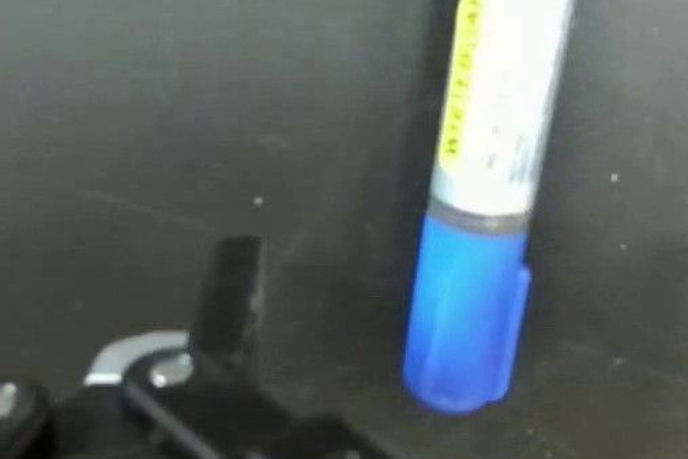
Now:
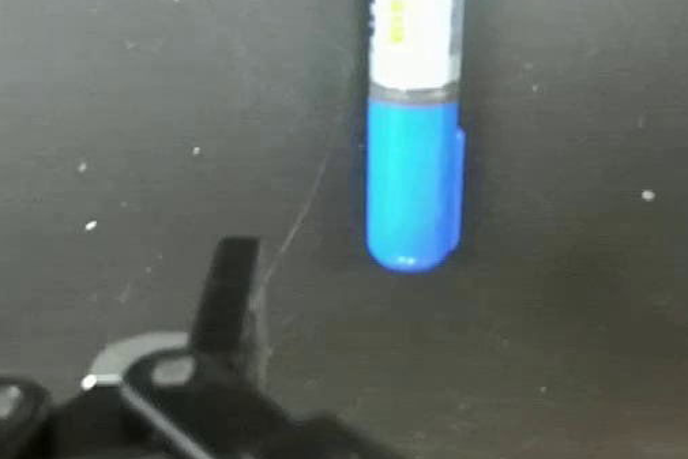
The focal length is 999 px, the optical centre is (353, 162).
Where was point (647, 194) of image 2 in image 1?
out of view
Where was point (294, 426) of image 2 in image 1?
on the gripper
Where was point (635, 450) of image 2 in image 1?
out of view
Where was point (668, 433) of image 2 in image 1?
out of view
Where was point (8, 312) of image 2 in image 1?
out of view
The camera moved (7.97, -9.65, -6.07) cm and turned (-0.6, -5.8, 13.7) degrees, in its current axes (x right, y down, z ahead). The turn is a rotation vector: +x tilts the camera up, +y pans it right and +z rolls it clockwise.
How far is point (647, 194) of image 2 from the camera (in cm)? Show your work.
Match in image 1: out of view, so can't triangulate
Estimated depth ≈ 21.9 cm
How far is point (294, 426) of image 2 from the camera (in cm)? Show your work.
Match in image 1: it moves with the camera, so can't triangulate
Estimated depth ≈ 9.8 cm
